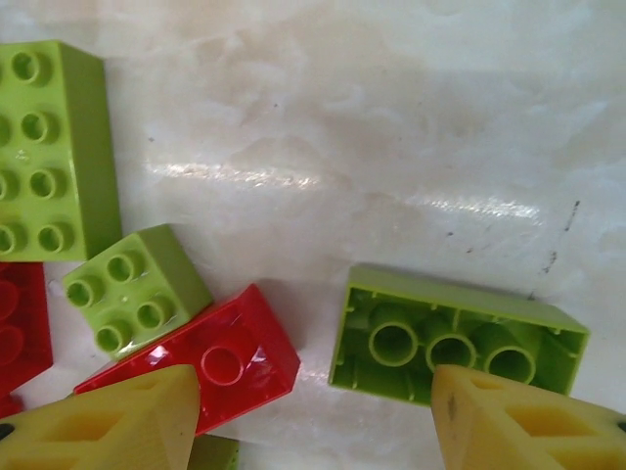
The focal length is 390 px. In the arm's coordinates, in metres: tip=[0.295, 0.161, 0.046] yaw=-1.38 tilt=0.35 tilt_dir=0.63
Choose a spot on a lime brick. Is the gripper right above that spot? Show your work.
Lime brick: pixel (60, 206)
Spot straight below the gripper: (329, 336)
Offset right in the image: about -0.080 m
Offset up in the image: about 0.042 m
Image right, in the arm's axes = (cos(yaw), sin(yaw)) = (cos(-1.38), sin(-1.38)) = (0.190, -0.982)
Image up, in the arm's axes = (-sin(yaw), cos(yaw)) = (0.982, 0.190)
Move = offset right * image right + offset up * image up = -0.080 * (0.190, -0.982) + 0.042 * (0.982, 0.190) = (0.026, 0.087) m
New position = tip + move = (0.295, 0.161) + (0.026, 0.087) = (0.321, 0.248) m
Length of the move = sqrt(0.026^2 + 0.087^2) = 0.091 m
Lined up (within 0.02 m)? 0.091 >= 0.02, so no
